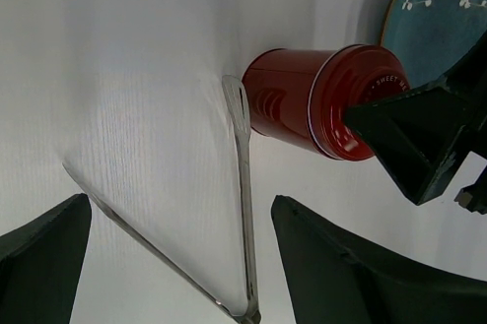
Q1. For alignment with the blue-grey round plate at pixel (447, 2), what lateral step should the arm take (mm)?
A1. right: 284

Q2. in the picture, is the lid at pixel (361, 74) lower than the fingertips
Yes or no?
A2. no

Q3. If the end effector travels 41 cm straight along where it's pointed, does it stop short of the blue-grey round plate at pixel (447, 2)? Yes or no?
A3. no

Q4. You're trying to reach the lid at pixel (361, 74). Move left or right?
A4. right

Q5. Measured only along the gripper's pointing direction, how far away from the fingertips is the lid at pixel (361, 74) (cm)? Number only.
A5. 12.9

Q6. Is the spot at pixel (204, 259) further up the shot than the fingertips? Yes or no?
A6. no

